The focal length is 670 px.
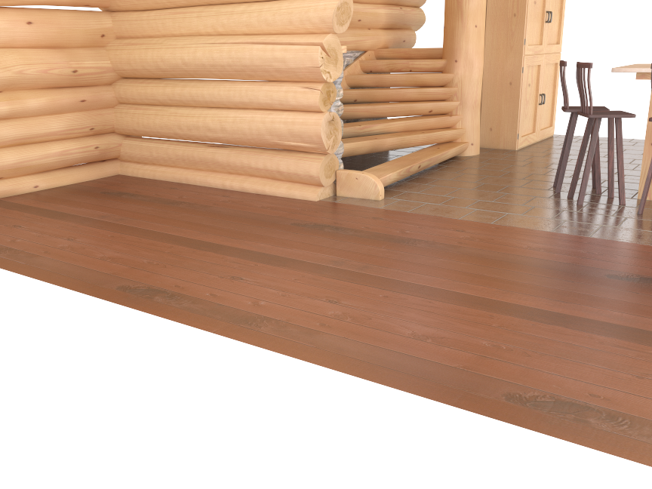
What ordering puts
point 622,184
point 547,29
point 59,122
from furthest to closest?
point 547,29 > point 59,122 > point 622,184

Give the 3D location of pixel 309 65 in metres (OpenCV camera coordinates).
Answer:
(-0.16, -1.73, 6.48)

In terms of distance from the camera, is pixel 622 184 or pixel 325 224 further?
pixel 622 184

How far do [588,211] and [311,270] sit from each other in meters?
2.99

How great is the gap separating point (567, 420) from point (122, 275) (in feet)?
10.2

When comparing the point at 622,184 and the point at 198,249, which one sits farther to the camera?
the point at 622,184

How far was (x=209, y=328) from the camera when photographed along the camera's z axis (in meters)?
3.78

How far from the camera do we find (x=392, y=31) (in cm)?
991

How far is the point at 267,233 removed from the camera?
568 cm

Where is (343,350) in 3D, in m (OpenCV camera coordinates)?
(0.09, 0.55, 3.49)

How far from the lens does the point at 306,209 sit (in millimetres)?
6500

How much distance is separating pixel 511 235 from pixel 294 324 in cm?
245

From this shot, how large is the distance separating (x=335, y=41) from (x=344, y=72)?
261 centimetres

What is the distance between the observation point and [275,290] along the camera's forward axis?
4352 mm

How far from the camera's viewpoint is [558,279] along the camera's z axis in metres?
4.49

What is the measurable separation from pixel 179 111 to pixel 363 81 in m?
2.75

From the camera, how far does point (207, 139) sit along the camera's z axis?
298 inches

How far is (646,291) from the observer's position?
14.0ft

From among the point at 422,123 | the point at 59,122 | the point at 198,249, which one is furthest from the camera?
the point at 422,123

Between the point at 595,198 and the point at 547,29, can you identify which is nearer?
the point at 595,198

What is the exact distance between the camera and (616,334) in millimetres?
3643

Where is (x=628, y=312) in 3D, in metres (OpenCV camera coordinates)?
(1.76, 0.39, 3.95)

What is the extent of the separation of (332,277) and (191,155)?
3750mm
